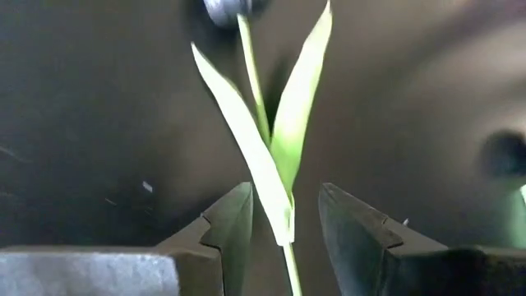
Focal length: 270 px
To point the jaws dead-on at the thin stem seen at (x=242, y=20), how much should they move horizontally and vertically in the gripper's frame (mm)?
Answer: left by 20 mm / up by 69 mm
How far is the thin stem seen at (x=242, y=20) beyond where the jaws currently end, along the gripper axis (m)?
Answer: 0.031 m
